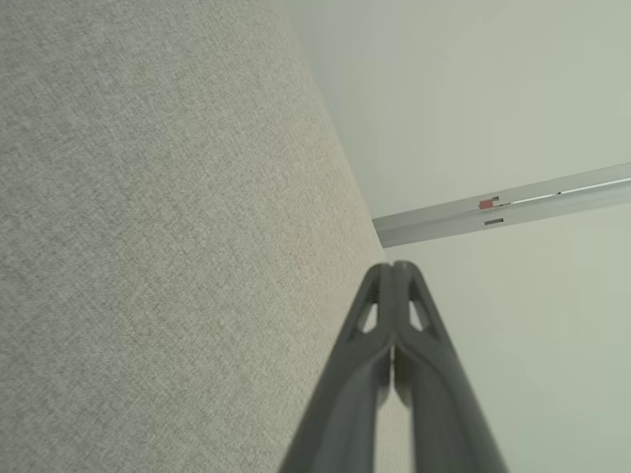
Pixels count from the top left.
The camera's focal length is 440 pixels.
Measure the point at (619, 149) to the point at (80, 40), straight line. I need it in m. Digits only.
0.706
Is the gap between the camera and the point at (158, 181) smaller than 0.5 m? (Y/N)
Y.
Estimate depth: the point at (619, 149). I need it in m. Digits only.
0.615
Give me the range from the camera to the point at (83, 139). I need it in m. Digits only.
0.187
